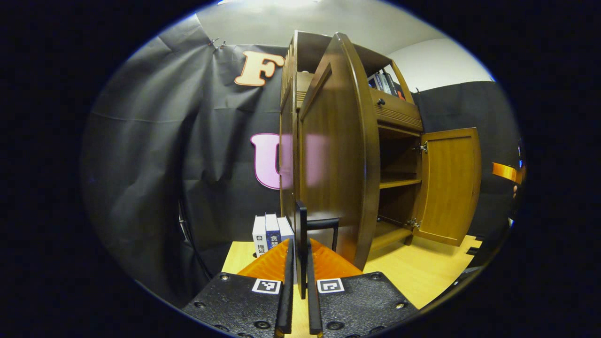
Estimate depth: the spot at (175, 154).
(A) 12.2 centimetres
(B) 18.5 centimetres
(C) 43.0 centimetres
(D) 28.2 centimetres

(C)

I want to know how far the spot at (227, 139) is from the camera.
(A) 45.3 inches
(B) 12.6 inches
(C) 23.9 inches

(C)

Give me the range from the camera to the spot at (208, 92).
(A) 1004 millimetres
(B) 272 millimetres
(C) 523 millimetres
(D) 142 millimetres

(C)

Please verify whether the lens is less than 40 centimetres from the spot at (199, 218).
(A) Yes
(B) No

(B)

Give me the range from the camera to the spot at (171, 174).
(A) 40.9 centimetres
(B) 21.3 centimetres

(A)

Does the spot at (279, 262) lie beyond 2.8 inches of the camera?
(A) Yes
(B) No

(A)

